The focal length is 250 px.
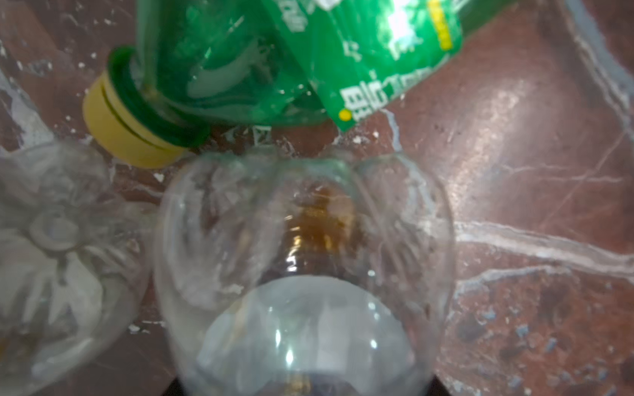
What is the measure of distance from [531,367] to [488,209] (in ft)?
0.186

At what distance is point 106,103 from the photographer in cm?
6.4

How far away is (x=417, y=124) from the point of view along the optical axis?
0.083 m

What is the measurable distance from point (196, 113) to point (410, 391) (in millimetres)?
87

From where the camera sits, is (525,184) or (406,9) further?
(525,184)

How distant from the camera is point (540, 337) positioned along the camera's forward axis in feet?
0.303

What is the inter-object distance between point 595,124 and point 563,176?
15mm

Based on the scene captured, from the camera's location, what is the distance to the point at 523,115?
0.078 metres

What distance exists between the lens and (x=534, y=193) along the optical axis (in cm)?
8.3

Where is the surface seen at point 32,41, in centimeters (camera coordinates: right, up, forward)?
(-11.5, 5.9, 9.6)

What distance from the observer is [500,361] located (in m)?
0.096

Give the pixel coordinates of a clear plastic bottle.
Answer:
[299,277]

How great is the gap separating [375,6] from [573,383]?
0.131 metres

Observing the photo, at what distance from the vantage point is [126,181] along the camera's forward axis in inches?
4.08

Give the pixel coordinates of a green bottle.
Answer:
(259, 41)

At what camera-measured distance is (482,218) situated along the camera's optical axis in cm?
8.7

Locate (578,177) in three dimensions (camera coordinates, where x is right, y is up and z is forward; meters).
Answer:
(0.079, 0.006, 0.080)

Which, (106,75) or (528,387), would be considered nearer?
(106,75)

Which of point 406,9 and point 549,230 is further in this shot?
point 549,230
